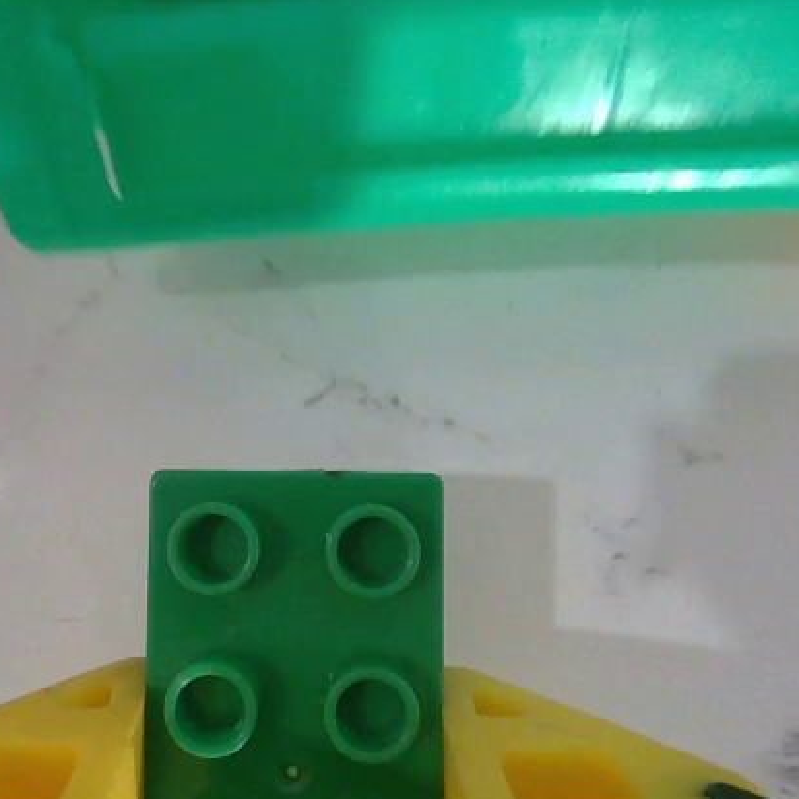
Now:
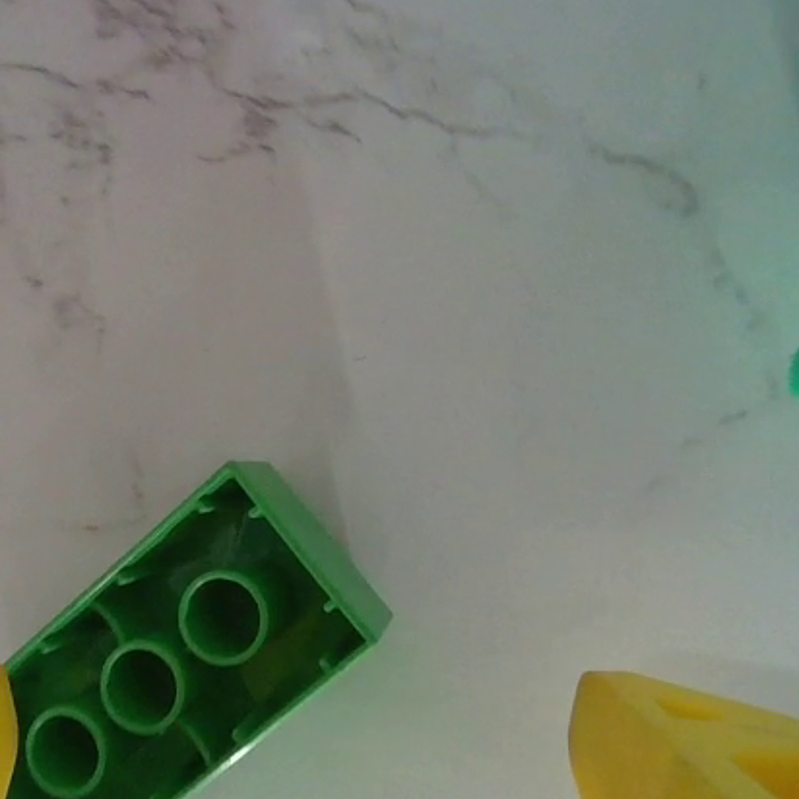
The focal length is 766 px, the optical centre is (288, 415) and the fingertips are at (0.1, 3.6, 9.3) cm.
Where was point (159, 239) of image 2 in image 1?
out of view
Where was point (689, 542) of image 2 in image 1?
[75, 414]
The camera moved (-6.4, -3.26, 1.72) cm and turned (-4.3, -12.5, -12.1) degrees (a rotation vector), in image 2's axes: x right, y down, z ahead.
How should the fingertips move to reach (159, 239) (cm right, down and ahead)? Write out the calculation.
Same point in image 1: out of view, so can't triangulate
Depth by eye ≈ 13.5 cm
Right of the camera = (x - centre x) × depth / focal length = (159 - 288) × 13.5 / 766 = -2.3 cm
Down from the camera = (y - centre y) × depth / focal length = (239 - 415) × 13.5 / 766 = -3.1 cm
From the fingertips = (right, down, depth) - fingertips = (-2.3, -3.1, 13.5) - (0.1, 3.6, 9.3) = (-2.4, -6.7, 4.2) cm
Between the fingers? no
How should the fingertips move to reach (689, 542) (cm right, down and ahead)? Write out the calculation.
Same point in image 1: (75, 414)
Lens distortion: small
With the camera's turn undone = (75, 414) rotated by (4.3, 12.5, 12.1) degrees = (256, 332)
Shift in x = 256 - 689 = -433 px
Pixels from centre = 256 - 288 = -32 px
Depth = (focal length × move right - pixels from centre × move ahead) / shift = (766 × (-6.4) - (-32) × 1.72) / (-433) = (-4902.4 - (-55.04)) / (-433) = -4847.36 / (-433) = 11.2 cm
Right of the camera = (x - centre x) × depth / focal length = (689 - 288) × 11.2 / 766 = 5.9 cm
Down from the camera = (y - centre y) × depth / focal length = (542 - 415) × 11.2 / 766 = 1.9 cm
From the fingertips = (right, down, depth) - fingertips = (5.9, 1.9, 11.2) - (0.1, 3.6, 9.3) = (5.8, -1.7, 1.9) cm
Between the fingers? no
